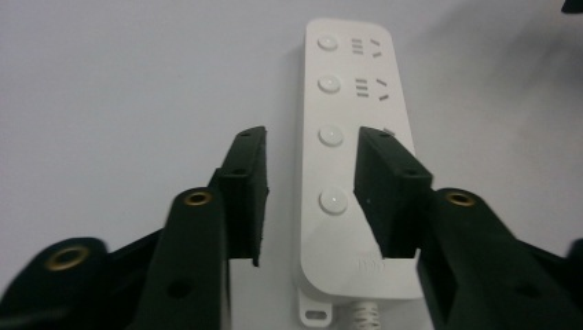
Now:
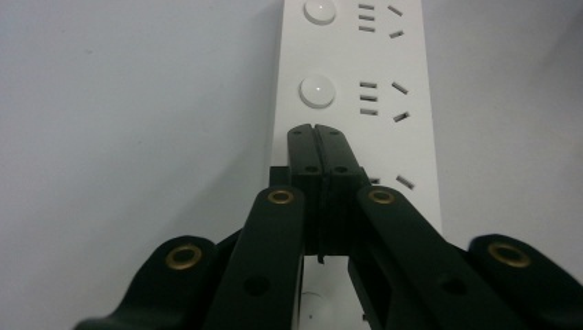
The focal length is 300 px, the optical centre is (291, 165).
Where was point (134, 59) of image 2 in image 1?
[208, 79]
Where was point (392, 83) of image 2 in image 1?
[376, 79]
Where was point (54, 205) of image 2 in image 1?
[160, 160]
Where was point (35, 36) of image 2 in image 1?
[147, 68]
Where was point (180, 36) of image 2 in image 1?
[237, 66]
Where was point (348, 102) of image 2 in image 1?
[349, 90]
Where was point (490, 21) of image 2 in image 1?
[444, 54]
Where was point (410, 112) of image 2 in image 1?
[389, 95]
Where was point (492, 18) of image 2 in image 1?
[446, 52]
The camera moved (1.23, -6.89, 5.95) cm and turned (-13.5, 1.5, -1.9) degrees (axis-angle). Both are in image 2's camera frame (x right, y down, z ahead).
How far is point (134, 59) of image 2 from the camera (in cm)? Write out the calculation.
In image 1: (208, 79)
Lens distortion: small
With the camera's turn undone = (208, 79) rotated by (13.5, -1.5, 1.9) degrees = (195, -9)
Shift in y = -9 - 59 = -68 px
Pixels from centre = -9 - 165 = -174 px
Depth = (focal length * move down - pixels from centre * move ahead) / shift = (300 * (-6.89) - (-174) * 5.95) / (-68) = (-2067 - (-1035.3)) / (-68) = -1031.7 / (-68) = 15.2 cm
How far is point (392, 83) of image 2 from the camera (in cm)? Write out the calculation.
In image 1: (376, 79)
Lens distortion: small
With the camera's turn undone = (376, 79) rotated by (13.5, -1.5, 1.9) degrees = (380, 0)
Shift in y = 0 - 83 = -83 px
Pixels from centre = 0 - 165 = -165 px
Depth = (focal length * move down - pixels from centre * move ahead) / shift = (300 * (-6.89) - (-165) * 5.95) / (-83) = (-2067 - (-981.75)) / (-83) = -1085.25 / (-83) = 13.1 cm
